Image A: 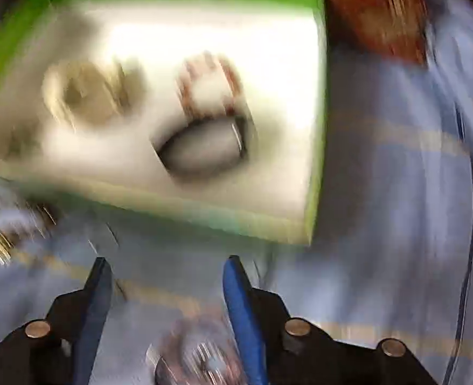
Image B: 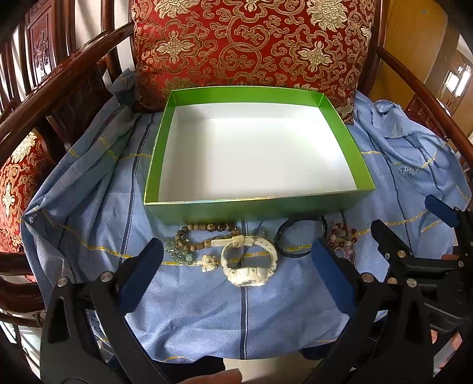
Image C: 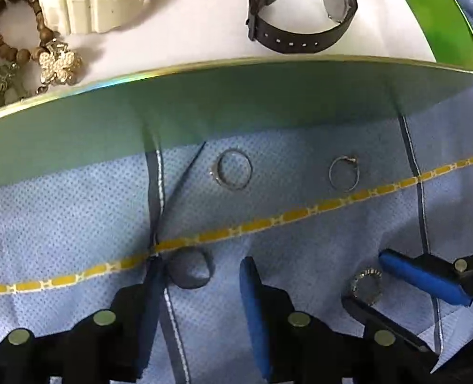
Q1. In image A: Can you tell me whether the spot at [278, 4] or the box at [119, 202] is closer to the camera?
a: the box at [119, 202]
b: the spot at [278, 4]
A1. a: the box at [119, 202]

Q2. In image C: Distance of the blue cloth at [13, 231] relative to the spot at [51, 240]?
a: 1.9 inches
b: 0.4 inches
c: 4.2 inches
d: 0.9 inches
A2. d: 0.9 inches

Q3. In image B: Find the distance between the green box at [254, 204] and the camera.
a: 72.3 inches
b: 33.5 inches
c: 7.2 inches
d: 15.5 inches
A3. c: 7.2 inches

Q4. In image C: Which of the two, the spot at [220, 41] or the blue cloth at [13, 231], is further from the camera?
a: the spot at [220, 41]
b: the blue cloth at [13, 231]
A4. a: the spot at [220, 41]

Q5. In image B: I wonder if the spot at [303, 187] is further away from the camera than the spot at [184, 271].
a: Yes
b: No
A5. a: Yes

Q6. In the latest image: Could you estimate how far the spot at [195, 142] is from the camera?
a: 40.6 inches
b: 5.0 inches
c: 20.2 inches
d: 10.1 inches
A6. b: 5.0 inches

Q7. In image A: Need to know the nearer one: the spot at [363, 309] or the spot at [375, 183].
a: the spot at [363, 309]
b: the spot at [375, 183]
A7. a: the spot at [363, 309]

